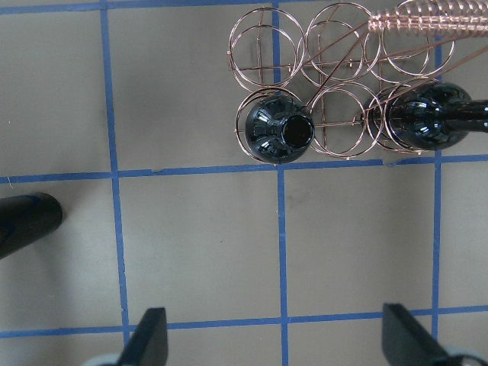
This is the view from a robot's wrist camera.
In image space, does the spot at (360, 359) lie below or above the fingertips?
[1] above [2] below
2
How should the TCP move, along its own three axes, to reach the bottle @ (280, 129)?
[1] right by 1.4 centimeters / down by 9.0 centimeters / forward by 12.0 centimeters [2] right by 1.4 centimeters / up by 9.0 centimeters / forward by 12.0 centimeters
2
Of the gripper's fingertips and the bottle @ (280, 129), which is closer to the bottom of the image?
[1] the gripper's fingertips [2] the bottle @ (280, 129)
1
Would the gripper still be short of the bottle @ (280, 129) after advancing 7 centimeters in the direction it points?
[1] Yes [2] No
1
